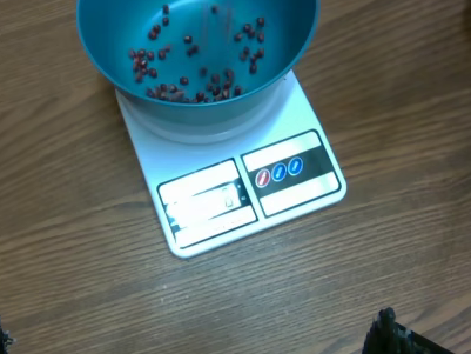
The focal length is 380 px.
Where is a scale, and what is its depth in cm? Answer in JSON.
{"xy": [242, 173], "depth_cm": 31.0}
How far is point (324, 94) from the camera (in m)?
0.348
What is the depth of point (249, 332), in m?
0.294
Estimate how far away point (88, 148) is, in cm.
34.5
